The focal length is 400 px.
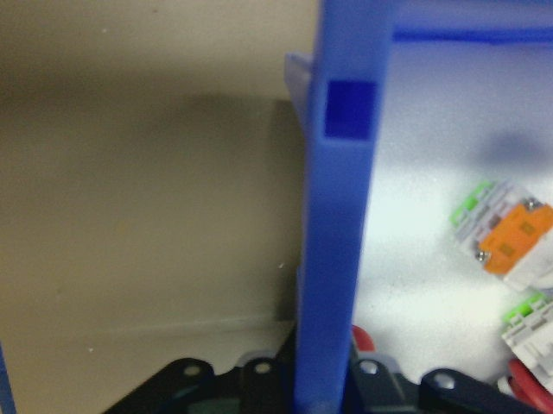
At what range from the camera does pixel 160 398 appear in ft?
0.326

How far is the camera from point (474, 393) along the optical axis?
0.100 metres

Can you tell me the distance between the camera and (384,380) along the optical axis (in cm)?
10.8

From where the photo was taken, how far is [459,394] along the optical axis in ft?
0.324

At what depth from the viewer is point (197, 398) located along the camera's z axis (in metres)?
0.101

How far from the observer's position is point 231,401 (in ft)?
0.320

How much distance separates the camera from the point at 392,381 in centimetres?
10.8
